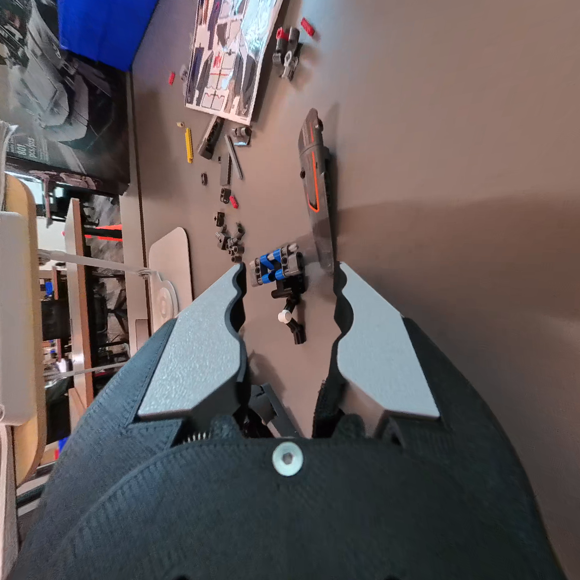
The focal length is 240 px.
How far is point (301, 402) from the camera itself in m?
0.202

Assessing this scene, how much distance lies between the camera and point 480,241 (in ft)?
0.381

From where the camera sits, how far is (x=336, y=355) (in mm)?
77

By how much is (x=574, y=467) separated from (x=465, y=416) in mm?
90

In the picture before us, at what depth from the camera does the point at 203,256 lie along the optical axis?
31.0cm

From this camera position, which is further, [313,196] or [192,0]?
[192,0]

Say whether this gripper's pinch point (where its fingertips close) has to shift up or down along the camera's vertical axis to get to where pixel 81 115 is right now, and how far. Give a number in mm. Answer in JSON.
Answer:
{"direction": "up", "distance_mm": 318}

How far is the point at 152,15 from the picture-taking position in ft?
1.294

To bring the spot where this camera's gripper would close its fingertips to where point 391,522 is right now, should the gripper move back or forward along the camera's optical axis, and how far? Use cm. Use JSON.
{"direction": "back", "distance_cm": 11.0}

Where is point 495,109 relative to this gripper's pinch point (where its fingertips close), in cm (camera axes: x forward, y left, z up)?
(-4.1, -9.3, 6.6)

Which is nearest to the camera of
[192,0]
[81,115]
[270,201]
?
[270,201]

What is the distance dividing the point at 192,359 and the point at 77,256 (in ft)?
1.149

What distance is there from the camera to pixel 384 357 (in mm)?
76

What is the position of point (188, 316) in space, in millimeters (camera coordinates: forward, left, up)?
(93, 39, -10)

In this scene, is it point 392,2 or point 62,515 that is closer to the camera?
point 62,515

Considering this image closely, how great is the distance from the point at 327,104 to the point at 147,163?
40.7cm

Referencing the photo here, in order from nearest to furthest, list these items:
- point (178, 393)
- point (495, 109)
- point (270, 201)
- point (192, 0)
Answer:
point (178, 393), point (495, 109), point (270, 201), point (192, 0)

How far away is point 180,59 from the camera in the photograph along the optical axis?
0.332 meters

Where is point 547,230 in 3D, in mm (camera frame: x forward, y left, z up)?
(101, -107, 25)

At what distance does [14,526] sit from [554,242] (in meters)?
0.431

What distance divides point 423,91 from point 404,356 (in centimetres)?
14.2

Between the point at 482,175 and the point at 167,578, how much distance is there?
0.166m

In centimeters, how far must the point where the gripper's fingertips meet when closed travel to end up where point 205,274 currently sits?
19.0

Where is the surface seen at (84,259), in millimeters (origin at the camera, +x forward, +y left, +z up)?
(324, 273, 40)

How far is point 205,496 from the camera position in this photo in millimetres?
44

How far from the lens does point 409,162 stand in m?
0.136

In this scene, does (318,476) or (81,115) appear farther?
(81,115)
